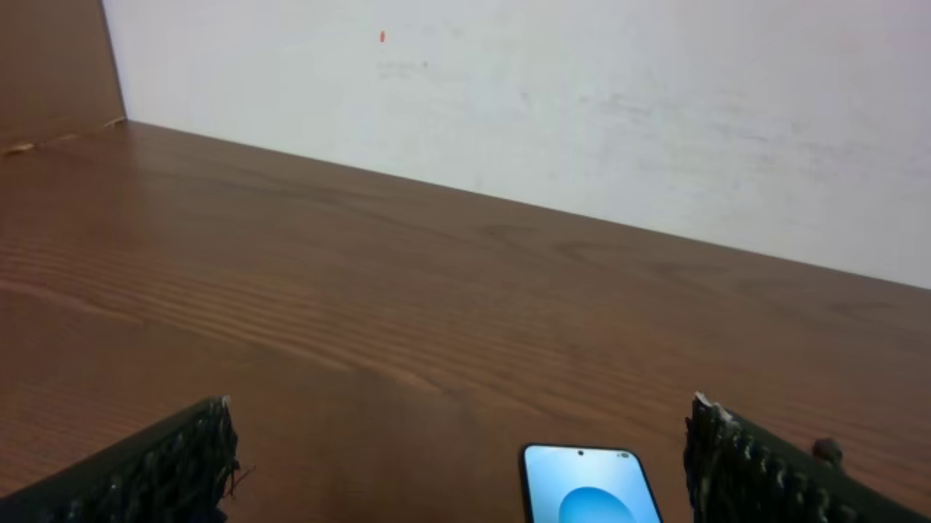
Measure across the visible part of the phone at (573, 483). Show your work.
Actual span ~ 7.6 cm
Edges: (524, 483), (648, 483)
Span in the image = 648 - 524 = 124 px
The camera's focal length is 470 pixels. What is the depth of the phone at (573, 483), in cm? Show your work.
Depth = focal length * actual span / span in the image = 470 * 7.6 / 124 = 28.8 cm
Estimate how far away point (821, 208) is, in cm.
57.1
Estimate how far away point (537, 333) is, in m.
0.39
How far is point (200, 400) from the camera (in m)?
0.28
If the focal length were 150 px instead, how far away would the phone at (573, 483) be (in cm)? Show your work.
Depth = focal length * actual span / span in the image = 150 * 7.6 / 124 = 9.2 cm
